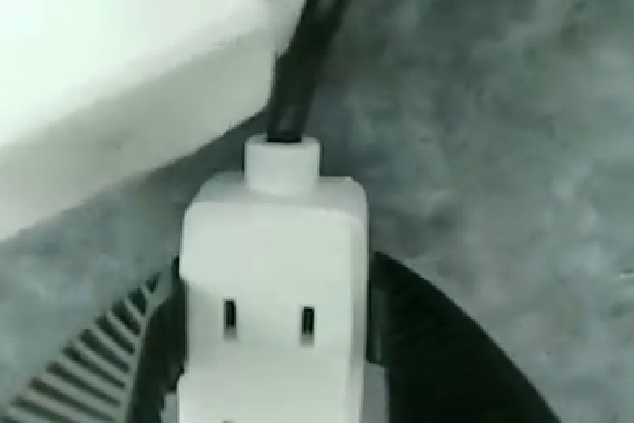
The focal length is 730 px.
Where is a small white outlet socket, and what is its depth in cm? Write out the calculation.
Pixel: (275, 370)
Edge pixels: (185, 309), (367, 315)
Apparent size = sqrt((367 - 185)^2 + (315 - 309)^2) = 182 px
Real size: about 2.8 cm
Depth = focal length * real size / apparent size = 730 * 2.8 / 182 = 11.2 cm
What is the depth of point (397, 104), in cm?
13.7
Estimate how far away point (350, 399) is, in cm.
11.5
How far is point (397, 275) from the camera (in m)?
0.118
